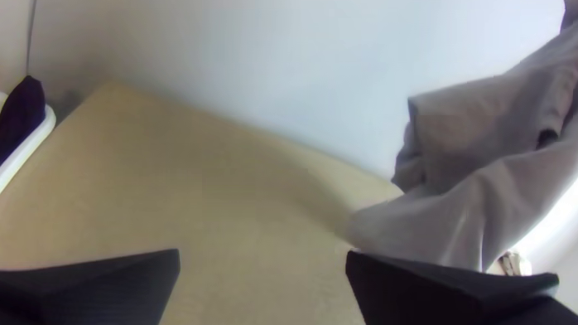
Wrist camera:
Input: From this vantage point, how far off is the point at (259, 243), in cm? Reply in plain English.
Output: The camera sees the point at (259, 243) at a depth of 34.5 cm.
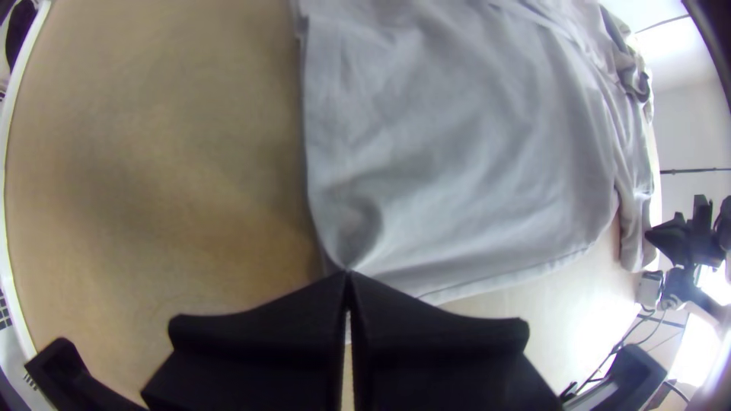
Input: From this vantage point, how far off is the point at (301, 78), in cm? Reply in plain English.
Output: The camera sees the point at (301, 78) at a depth of 12.4 cm.
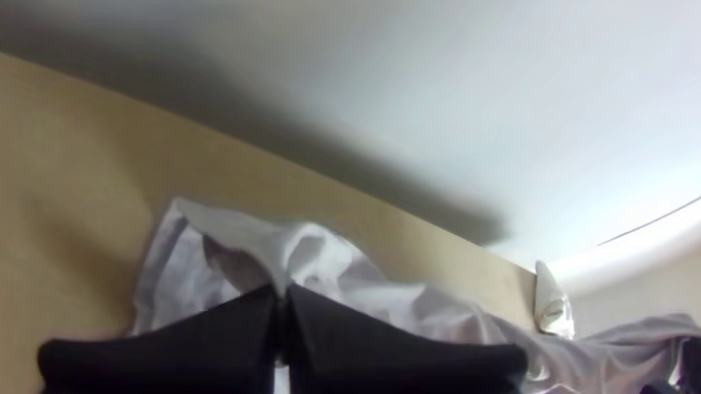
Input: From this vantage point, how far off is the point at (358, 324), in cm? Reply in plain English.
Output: The camera sees the point at (358, 324) at a depth of 6.6 cm.
